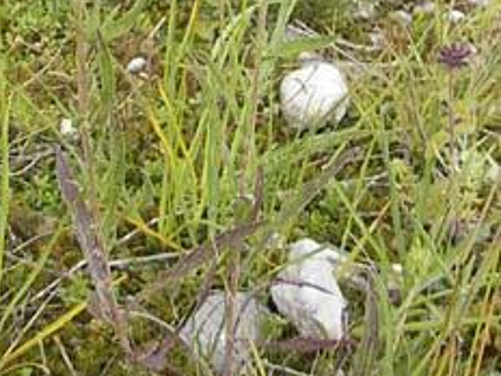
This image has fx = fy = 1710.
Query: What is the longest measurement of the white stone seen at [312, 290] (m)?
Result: 0.04 metres
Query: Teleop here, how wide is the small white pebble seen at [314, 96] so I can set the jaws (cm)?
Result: 4 centimetres
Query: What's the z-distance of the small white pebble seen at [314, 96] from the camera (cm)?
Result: 86 centimetres
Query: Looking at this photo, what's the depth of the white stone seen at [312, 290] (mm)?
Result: 750 millimetres
